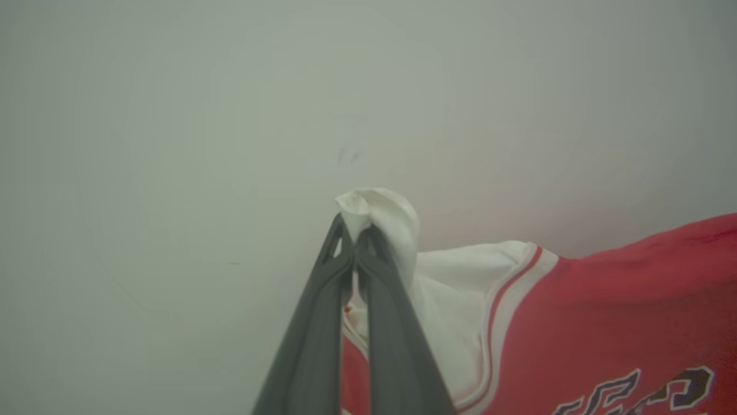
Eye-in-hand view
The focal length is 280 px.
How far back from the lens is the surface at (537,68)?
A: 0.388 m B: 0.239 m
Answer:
B
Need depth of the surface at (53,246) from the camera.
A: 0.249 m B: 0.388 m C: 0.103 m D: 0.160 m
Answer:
A
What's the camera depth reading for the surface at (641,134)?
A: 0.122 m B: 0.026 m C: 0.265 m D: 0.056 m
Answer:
C
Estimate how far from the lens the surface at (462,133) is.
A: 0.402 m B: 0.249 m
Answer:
B
